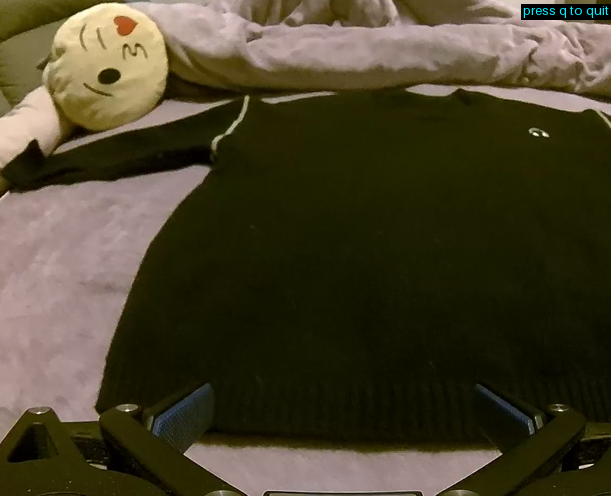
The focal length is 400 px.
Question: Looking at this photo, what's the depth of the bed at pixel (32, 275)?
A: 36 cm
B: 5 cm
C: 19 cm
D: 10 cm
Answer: A

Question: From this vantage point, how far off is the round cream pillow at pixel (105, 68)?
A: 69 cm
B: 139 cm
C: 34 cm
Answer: A

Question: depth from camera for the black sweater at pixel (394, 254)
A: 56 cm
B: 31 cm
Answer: B

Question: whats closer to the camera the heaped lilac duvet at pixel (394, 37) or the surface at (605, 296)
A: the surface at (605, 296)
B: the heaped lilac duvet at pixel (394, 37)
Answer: A

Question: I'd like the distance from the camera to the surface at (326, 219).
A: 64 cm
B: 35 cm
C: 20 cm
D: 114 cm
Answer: B

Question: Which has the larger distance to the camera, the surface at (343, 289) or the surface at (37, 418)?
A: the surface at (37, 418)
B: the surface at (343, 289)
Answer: B

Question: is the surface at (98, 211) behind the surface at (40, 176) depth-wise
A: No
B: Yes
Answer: A

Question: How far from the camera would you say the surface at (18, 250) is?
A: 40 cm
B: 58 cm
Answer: A

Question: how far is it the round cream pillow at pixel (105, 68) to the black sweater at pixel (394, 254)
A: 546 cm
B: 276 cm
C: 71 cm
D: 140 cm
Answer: C

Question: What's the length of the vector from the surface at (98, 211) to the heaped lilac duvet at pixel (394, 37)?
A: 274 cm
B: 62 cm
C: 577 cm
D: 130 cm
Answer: B

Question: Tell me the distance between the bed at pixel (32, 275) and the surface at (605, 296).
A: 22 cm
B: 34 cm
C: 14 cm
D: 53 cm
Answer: D

